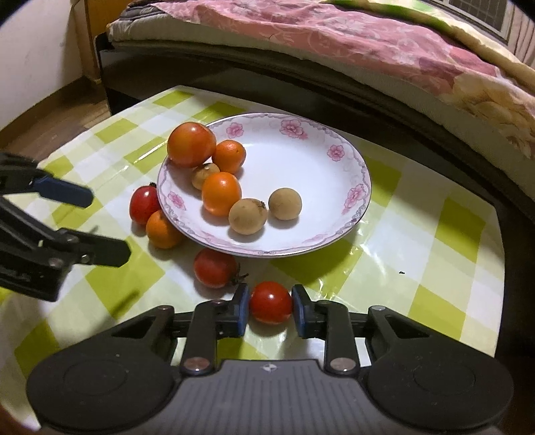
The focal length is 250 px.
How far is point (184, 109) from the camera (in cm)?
33.4
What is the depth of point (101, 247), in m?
0.117
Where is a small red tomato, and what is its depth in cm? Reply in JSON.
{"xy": [270, 304], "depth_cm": 13.2}
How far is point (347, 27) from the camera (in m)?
0.192
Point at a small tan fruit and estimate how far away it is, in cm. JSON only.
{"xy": [247, 216], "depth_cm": 17.9}
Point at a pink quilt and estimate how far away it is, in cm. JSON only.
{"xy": [413, 53], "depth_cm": 16.4}
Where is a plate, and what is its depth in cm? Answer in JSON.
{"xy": [292, 151], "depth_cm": 25.8}
